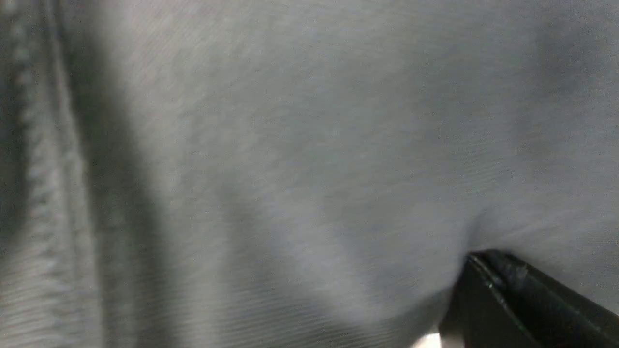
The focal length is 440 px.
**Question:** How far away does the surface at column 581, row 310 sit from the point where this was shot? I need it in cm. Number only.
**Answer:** 8.2

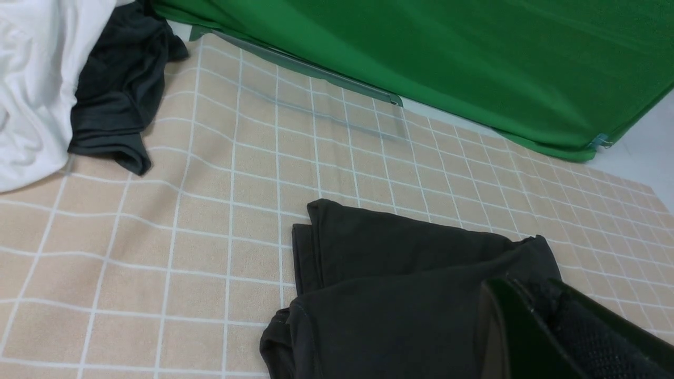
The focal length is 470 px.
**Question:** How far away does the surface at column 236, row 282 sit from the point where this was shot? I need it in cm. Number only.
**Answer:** 42.6

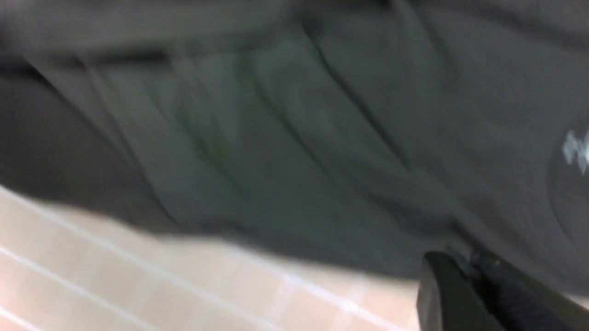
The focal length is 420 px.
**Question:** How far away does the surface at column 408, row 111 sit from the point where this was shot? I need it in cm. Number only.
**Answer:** 33.4

